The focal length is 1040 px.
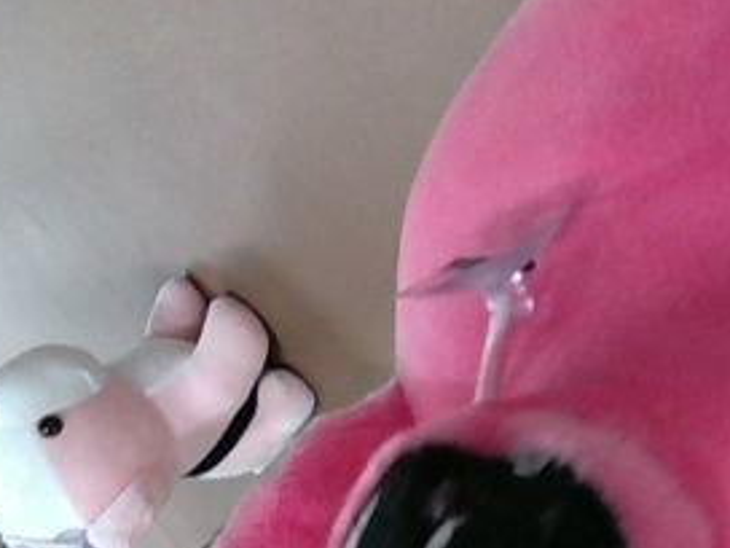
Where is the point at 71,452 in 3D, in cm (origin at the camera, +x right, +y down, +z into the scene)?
(-14.7, 9.2, 55.1)

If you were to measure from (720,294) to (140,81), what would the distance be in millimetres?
421

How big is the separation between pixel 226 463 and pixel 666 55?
1.624ft

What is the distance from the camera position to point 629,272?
136 millimetres

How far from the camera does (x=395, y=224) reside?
437 millimetres

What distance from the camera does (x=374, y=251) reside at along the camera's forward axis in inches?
18.26

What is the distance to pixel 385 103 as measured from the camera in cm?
38.6

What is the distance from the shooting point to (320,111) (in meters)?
0.42

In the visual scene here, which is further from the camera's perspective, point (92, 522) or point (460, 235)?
point (92, 522)

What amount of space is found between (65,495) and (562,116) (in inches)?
17.85

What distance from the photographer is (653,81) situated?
14.9 centimetres

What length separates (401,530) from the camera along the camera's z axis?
0.380 feet

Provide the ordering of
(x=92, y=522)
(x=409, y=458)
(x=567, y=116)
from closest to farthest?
(x=409, y=458) → (x=567, y=116) → (x=92, y=522)

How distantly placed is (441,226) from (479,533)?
0.07 metres

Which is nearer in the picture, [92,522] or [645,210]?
[645,210]

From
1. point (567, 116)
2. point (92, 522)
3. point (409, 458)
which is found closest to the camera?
point (409, 458)

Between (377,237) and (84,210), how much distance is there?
30.2 centimetres

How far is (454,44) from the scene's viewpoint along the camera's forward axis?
33.8 centimetres

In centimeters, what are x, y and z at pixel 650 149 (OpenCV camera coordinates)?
(4.0, -1.8, 14.4)

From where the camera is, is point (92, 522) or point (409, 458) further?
point (92, 522)

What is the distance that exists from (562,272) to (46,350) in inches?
18.74

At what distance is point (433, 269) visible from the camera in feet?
0.56

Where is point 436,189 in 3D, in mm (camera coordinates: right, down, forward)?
(13, -14, 180)
